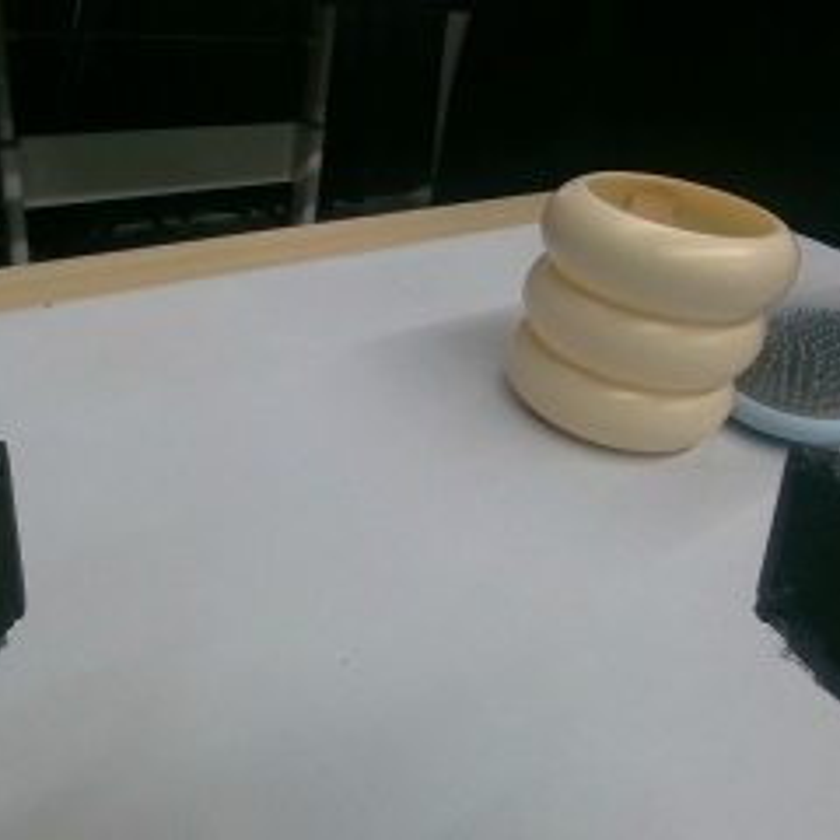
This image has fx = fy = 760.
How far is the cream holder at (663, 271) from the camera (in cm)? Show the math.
True size ≈ 9.7 cm
Edge pixels: (525, 279), (758, 345)
Size in the image = √((758 − 525)² + (345 − 279)²) = 242 px
Distance from the camera = focal length × true size / size in the image = 760 × 9.7 / 242 = 30.5 cm
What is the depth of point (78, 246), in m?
2.003
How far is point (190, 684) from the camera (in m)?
0.216
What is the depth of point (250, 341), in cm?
37.9
